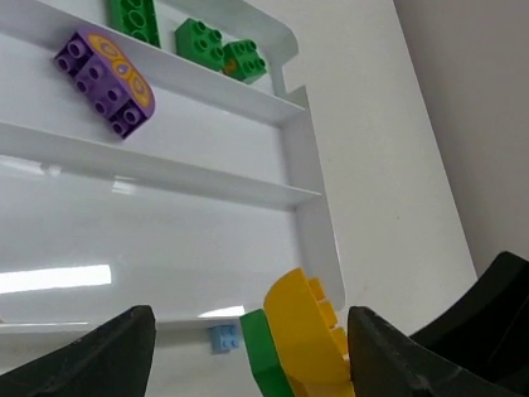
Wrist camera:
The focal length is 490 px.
(1) If the camera pans left, does the green brick at (131, 9) leave the frame later or earlier than whatever is at the centre right now?
Solution: Later.
(2) The green brick at (131, 9) never gets reached by a sideways scan starting at the image centre if the scan goes which way, right or left?
Solution: Right.
(3) If rows were numbered upward starting from the bottom edge, which of the purple brick at (115, 98) or the green brick at (131, 9) would be in a lower-numbered row?
Solution: The purple brick.
(4) Suppose the photo is turned upside down. Does the green brick at (131, 9) end up nearer the bottom than the purple brick at (115, 98)?
Solution: Yes.
